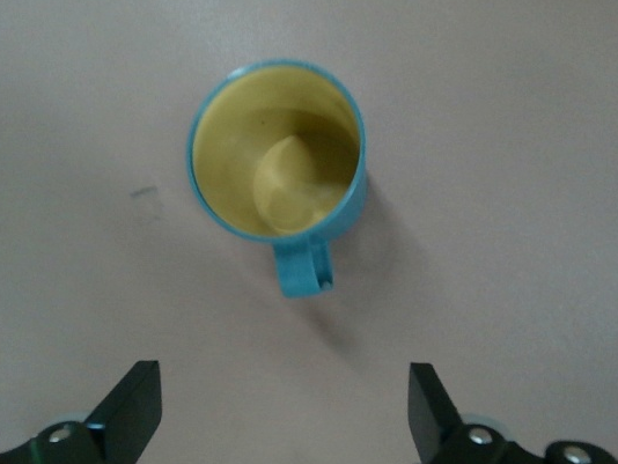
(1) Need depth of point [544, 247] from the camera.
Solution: Approximately 0.26 meters.
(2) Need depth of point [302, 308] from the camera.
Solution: Approximately 0.28 meters.
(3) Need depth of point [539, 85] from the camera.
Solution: Approximately 0.27 meters.
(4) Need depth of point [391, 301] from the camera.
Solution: Approximately 0.27 meters.
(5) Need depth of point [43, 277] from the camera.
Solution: Approximately 0.31 meters.
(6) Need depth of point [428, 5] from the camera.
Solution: Approximately 0.29 meters.
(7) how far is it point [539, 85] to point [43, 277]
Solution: About 0.35 meters apart.
